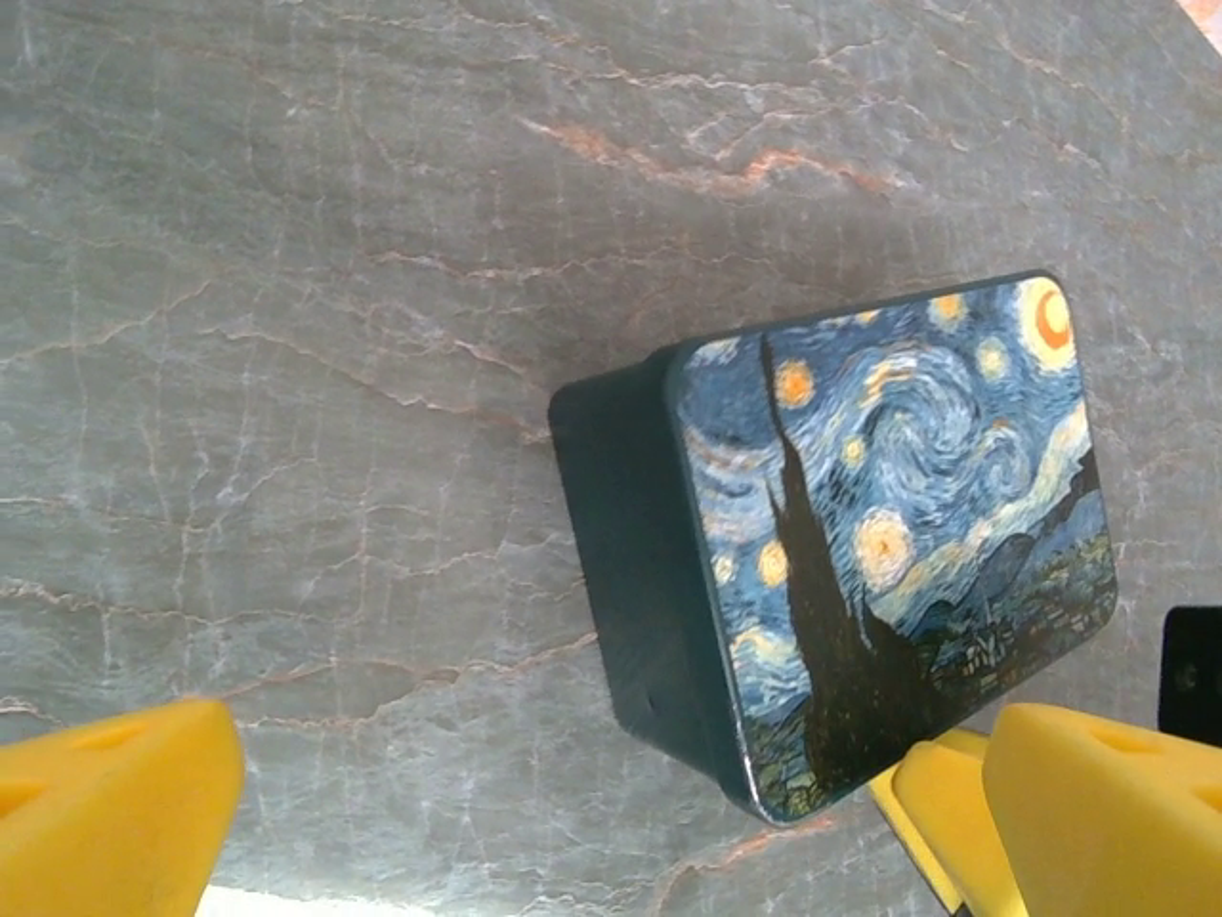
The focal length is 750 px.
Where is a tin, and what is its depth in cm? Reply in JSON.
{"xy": [879, 537], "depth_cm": 21.0}
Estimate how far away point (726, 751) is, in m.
0.191
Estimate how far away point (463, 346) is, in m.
0.233
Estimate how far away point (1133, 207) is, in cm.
42.5
